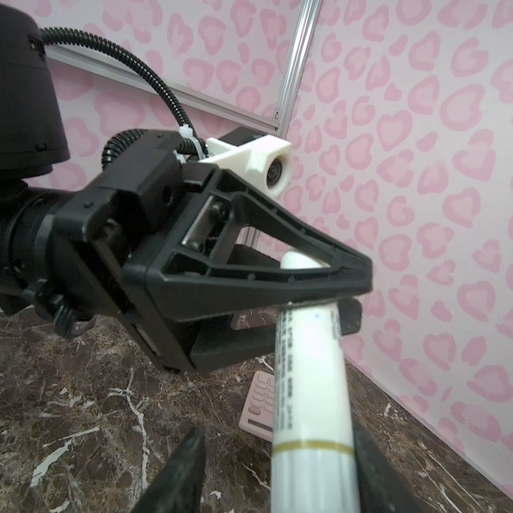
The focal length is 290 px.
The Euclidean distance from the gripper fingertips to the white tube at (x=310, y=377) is 20 mm.
